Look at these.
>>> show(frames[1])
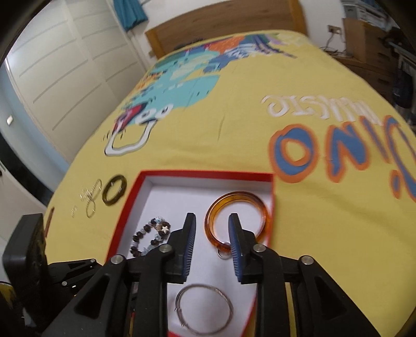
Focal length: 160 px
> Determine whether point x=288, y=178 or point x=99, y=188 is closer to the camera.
point x=288, y=178
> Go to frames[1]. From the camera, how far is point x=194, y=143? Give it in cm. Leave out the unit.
29
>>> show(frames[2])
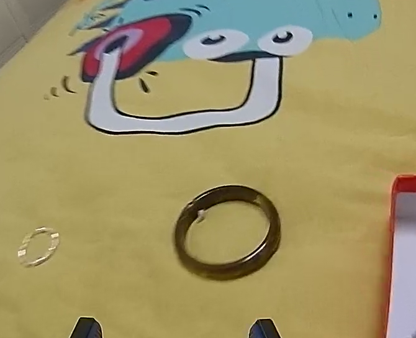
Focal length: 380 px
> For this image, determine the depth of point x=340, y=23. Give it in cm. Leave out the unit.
45
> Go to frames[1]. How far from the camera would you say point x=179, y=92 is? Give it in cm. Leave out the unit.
52
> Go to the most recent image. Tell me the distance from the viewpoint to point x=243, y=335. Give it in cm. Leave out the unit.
21
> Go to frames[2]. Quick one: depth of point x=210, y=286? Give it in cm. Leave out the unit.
24
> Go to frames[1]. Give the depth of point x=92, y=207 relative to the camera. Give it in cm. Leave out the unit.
31
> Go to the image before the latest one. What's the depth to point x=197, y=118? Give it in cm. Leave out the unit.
35
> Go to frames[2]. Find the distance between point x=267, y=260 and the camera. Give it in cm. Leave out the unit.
24
